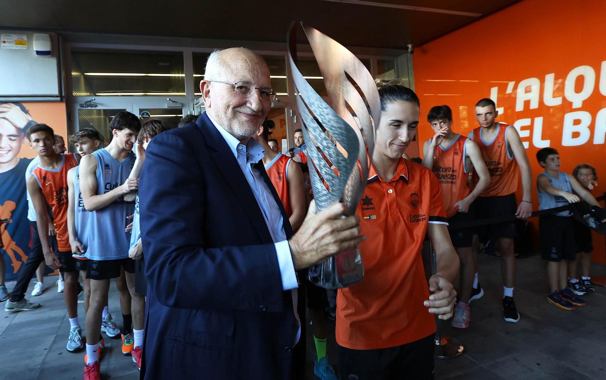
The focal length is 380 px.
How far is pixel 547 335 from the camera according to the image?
3068 millimetres

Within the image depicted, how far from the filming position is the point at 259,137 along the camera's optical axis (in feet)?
8.93

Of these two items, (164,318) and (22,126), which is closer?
(164,318)

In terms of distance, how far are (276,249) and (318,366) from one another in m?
2.15

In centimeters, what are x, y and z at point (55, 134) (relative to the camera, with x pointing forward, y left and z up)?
(438, 287, 64)

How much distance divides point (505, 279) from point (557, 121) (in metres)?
3.09

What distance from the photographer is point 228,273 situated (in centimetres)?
76

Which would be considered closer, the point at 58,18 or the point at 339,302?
the point at 339,302

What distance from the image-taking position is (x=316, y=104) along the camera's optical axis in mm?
595

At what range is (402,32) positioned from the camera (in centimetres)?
700

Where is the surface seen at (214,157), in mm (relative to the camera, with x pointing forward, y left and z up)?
(961, 226, 83)

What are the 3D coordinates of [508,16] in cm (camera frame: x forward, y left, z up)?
(595, -325, 273)

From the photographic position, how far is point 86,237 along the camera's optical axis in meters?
2.89

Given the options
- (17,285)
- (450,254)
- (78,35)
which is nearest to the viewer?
(450,254)

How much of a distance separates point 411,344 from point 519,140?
9.03 ft

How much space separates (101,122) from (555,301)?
6.71 meters

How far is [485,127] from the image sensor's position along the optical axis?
3.61 metres

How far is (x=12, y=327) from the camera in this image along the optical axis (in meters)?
3.76

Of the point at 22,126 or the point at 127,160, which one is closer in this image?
the point at 127,160

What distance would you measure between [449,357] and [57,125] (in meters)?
5.98

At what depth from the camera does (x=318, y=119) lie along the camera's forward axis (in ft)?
1.99

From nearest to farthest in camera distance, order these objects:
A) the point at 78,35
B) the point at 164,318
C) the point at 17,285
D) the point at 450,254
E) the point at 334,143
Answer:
the point at 334,143 → the point at 164,318 → the point at 450,254 → the point at 17,285 → the point at 78,35

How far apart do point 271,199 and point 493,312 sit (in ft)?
10.8
